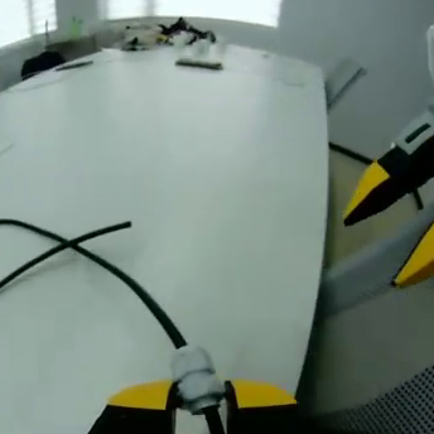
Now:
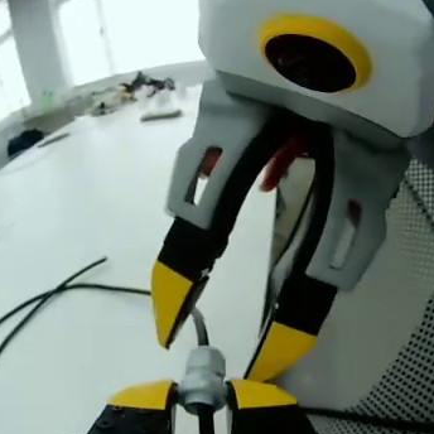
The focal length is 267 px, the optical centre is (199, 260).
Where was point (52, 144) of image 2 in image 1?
[71, 70]
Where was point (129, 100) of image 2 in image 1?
[164, 42]
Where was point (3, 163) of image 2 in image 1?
[13, 82]
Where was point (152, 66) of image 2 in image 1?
[193, 16]
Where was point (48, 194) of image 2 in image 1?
[58, 120]
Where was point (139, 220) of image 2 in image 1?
[167, 171]
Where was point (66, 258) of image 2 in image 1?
[67, 200]
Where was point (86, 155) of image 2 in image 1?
[109, 87]
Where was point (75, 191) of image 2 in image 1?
[90, 121]
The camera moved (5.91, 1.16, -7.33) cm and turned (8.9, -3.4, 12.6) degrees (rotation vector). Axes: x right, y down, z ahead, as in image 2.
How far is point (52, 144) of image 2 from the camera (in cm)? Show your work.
Same point in image 1: (71, 70)
Lens distortion: too large to triangulate
Estimated depth ≈ 100.3 cm
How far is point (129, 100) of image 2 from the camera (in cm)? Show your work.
Same point in image 1: (164, 42)
Lens distortion: too large to triangulate
Estimated depth ≈ 132.7 cm
